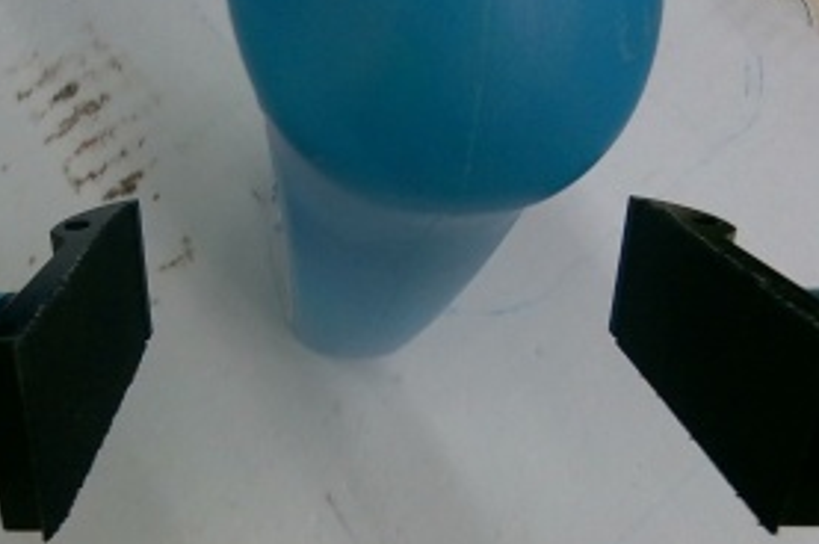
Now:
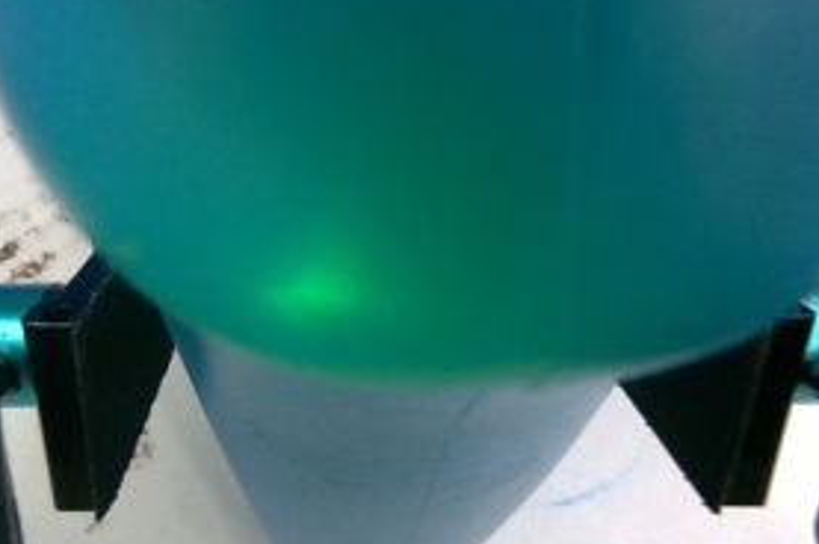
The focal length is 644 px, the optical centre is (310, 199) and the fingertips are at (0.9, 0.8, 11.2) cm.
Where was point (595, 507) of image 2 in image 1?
[519, 318]
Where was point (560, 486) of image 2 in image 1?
[495, 299]
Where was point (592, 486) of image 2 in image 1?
[518, 303]
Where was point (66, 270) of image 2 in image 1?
[118, 110]
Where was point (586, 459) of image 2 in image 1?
[517, 284]
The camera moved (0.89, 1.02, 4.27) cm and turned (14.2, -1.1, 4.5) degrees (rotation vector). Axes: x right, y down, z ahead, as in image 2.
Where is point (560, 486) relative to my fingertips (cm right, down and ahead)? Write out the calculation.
Match in image 1: (495, 299)
Lens distortion: small
Corrected for the turn = (495, 299) rotated by (-14.2, 1.1, -4.5) degrees = (537, 457)
Disparity in y = 457 - 486 = -29 px
Pixels from centre = 457 - 199 = 258 px
Depth = (focal length * move down - pixels from centre * move ahead) / disparity = (644 * 1.02 - 258 * 4.27) / (-29) = (656.88 - 1101.66) / (-29) = -444.78 / (-29) = 15.3 cm
Right of the camera = (x - centre x) * depth / focal length = (560 - 310) * 15.3 / 644 = 5.9 cm
Down from the camera = (y - centre y) * depth / focal length = (486 - 199) * 15.3 / 644 = 6.8 cm
From the fingertips = (right, down, depth) - fingertips = (5.9, 6.8, 15.3) - (0.9, 0.8, 11.2) = (5.0, 6.0, 4.1) cm
Between the fingers? no
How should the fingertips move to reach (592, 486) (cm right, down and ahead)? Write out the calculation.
Match in image 1: (518, 303)
Lens distortion: small, but the point shifts too little to triangulate reliably
Estimated depth ≈ 16.1 cm
Right of the camera = (x - centre x) * depth / focal length = (592 - 310) * 16.1 / 644 = 7.1 cm
Down from the camera = (y - centre y) * depth / focal length = (486 - 199) * 16.1 / 644 = 7.2 cm
From the fingertips = (right, down, depth) - fingertips = (7.1, 7.2, 16.1) - (0.9, 0.8, 11.2) = (6.2, 6.4, 4.9) cm
Between the fingers? no
